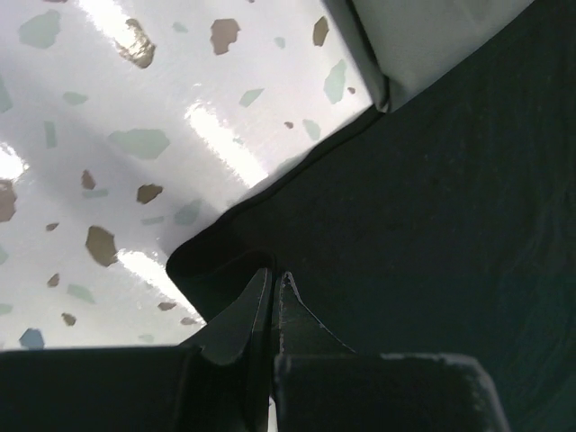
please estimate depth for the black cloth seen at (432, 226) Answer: 25.6 centimetres.
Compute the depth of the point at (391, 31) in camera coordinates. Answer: 16.6 centimetres.
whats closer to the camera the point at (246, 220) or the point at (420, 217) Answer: The point at (246, 220).
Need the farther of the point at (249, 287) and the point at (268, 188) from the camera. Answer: The point at (268, 188).
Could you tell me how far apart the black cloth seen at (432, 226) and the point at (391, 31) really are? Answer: 14.2 centimetres.
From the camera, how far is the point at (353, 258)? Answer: 23.2 centimetres.
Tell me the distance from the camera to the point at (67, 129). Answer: 14.5 centimetres.
